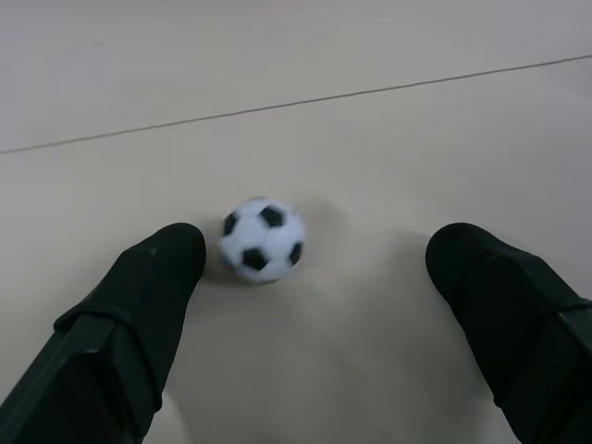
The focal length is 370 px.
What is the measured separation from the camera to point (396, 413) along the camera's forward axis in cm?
7.6

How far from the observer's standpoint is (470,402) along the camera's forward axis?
0.078 m

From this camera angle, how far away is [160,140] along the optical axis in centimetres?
14.2

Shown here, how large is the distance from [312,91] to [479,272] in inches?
4.29

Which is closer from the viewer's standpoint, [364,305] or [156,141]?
[364,305]

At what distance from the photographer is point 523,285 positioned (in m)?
0.066

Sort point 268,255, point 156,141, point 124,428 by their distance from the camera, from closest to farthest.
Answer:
point 124,428 → point 268,255 → point 156,141

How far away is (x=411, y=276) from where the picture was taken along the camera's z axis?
0.100m

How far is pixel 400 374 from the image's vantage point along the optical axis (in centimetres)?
8.3

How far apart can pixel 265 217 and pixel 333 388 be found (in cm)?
4.3

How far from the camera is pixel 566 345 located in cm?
5.7

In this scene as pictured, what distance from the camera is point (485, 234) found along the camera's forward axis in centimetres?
8.8

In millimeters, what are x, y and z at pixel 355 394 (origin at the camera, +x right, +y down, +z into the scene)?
(13, 38, 80)

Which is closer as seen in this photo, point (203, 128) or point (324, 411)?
point (324, 411)

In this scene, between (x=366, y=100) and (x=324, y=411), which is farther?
(x=366, y=100)

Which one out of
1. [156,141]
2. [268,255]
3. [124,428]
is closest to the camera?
[124,428]

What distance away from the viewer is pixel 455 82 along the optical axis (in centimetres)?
15.7

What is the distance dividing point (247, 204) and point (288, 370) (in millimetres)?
42

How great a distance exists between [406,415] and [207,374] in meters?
0.045

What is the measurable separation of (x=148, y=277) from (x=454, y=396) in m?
0.070

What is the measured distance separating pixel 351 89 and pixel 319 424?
5.13 inches

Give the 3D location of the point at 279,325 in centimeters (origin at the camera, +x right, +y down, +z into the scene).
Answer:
(-0.4, 2.6, 9.2)

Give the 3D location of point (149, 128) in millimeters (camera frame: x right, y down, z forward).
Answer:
(-60, -39, 148)
